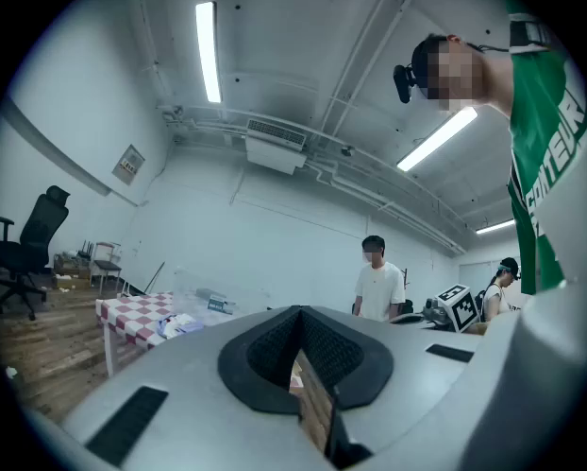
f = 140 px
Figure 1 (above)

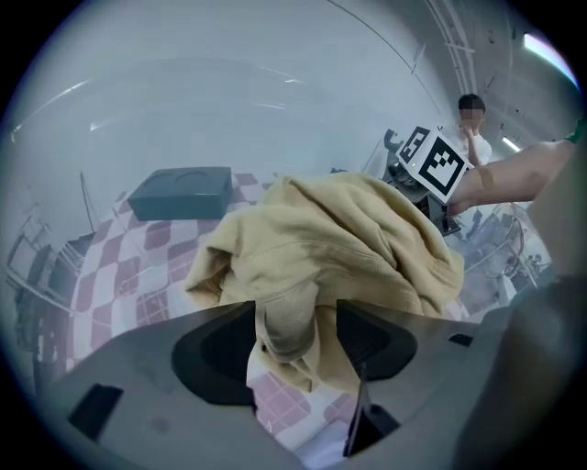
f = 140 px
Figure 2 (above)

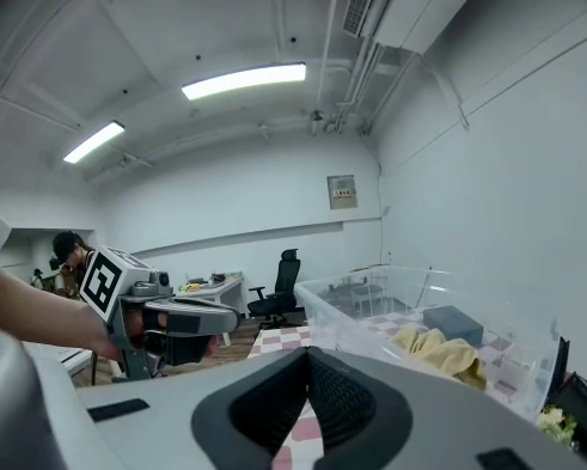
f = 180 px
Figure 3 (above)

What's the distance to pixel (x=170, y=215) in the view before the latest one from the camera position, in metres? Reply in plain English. Judging by eye, pixel (x=170, y=215) in the view before the latest one is 0.25 metres from the camera.
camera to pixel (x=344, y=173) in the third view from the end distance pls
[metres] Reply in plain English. The range from the camera to pixel (x=344, y=173) in the third view from the end is 2.44 metres.
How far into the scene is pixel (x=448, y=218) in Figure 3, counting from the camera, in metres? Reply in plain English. Pixel (x=448, y=218) in Figure 3 appears at a camera distance of 1.43 metres.
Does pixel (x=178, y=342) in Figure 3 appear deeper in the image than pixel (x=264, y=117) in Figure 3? Nope.
